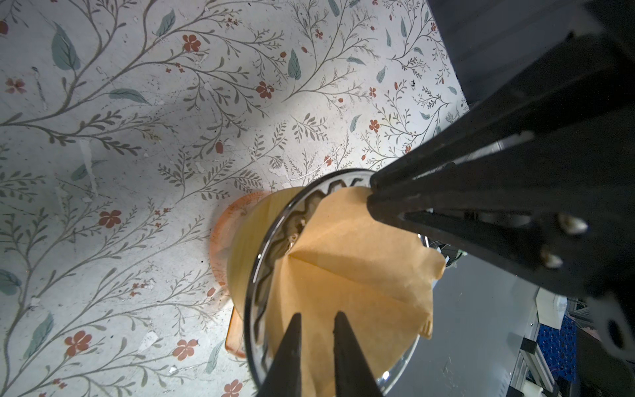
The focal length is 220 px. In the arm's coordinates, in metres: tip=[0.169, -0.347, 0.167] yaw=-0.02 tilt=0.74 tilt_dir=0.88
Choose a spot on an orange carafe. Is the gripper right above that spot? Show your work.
Orange carafe: pixel (220, 237)
Spot straight below the gripper: (240, 264)
Error right in the image ≈ -0.020 m
Error up in the image ≈ 0.027 m
Image right, in the arm's axes = (cos(yaw), sin(yaw)) = (cos(-0.02), sin(-0.02)) = (1.000, -0.020)
Image up, in the arm's axes = (-sin(yaw), cos(yaw)) = (0.020, 1.000)
Move = error right · image right + error up · image up = -0.020 · (1.000, -0.020) + 0.027 · (0.020, 1.000) = (-0.019, 0.027) m
Target = tip + move = (0.169, -0.347) + (-0.019, 0.027) = (0.150, -0.320) m
Length of the move = √((-0.019)² + 0.027²) = 0.033 m
Lined up (within 0.02 m)? 0.033 ≥ 0.02, so no
